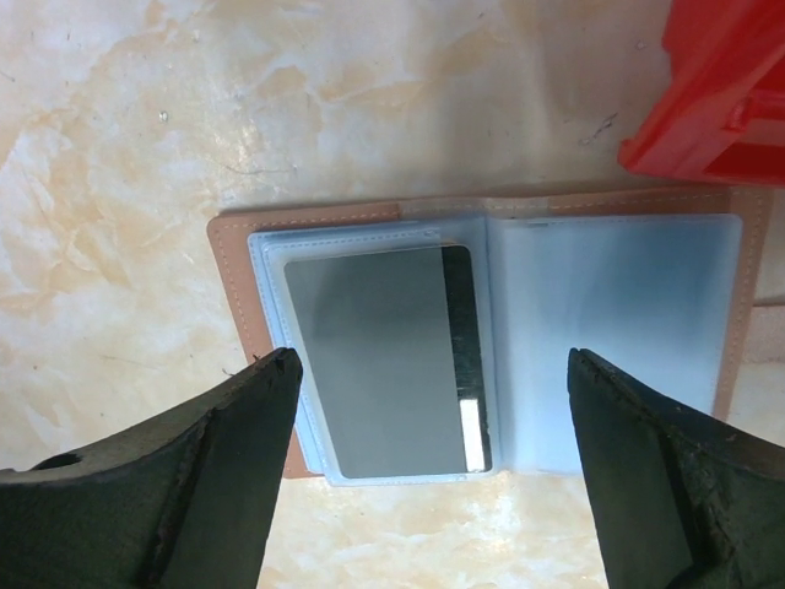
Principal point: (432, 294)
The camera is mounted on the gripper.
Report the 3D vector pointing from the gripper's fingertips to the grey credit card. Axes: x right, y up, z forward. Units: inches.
(-0.6, 0.6, 0.7)

